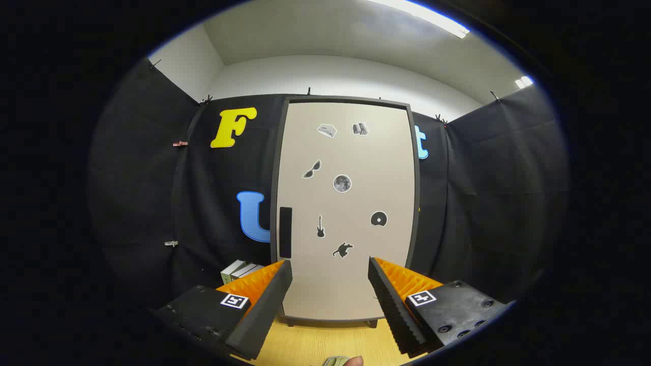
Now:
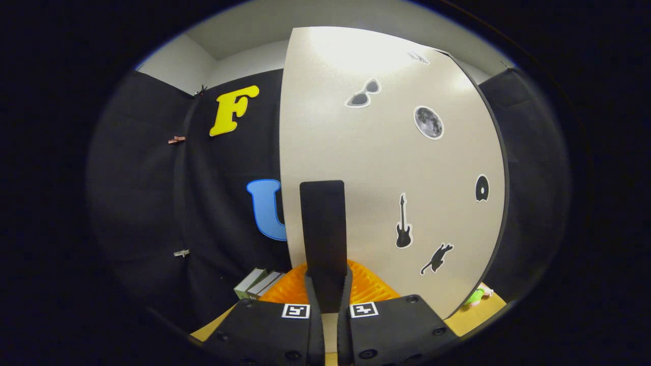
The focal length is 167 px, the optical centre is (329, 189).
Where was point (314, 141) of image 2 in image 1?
[281, 185]
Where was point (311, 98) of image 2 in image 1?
[283, 164]
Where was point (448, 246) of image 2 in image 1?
[347, 243]
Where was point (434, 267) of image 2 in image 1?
[339, 254]
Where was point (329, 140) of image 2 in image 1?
[288, 186]
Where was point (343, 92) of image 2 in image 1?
[298, 162]
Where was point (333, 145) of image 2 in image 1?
[289, 188]
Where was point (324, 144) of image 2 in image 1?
[285, 187]
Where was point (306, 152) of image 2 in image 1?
[277, 190]
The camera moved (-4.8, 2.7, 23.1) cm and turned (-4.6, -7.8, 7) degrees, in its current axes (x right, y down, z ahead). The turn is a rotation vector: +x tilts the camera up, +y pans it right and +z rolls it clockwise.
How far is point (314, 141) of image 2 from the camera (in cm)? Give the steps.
Match in image 1: (281, 185)
Lens distortion: too large to triangulate
Depth by eye: about 16.4 cm
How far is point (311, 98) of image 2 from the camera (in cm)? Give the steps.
Match in image 1: (283, 164)
Lens distortion: too large to triangulate
Depth by eye: about 16.1 cm
